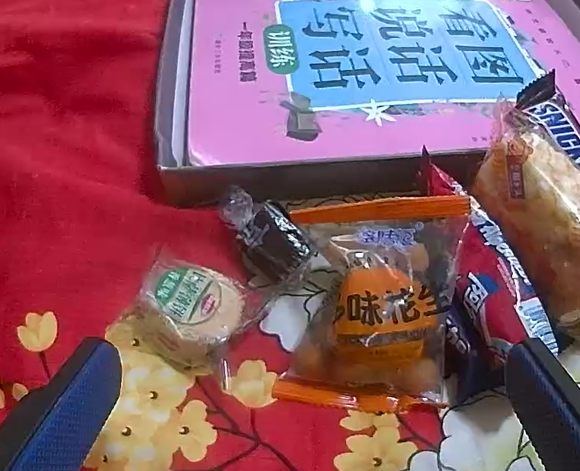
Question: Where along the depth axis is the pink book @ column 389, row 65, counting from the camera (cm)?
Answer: Maybe 27.4 cm.

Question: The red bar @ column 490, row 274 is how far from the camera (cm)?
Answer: Roughly 17.4 cm.

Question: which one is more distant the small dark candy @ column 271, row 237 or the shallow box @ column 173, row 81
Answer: That's the shallow box.

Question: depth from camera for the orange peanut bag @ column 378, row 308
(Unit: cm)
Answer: It's roughly 17.2 cm from the lens.

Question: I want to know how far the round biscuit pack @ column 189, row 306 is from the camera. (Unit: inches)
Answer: The camera is 7.0 in from the round biscuit pack @ column 189, row 306.

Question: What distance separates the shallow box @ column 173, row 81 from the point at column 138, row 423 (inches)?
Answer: I'd say 6.9 in.

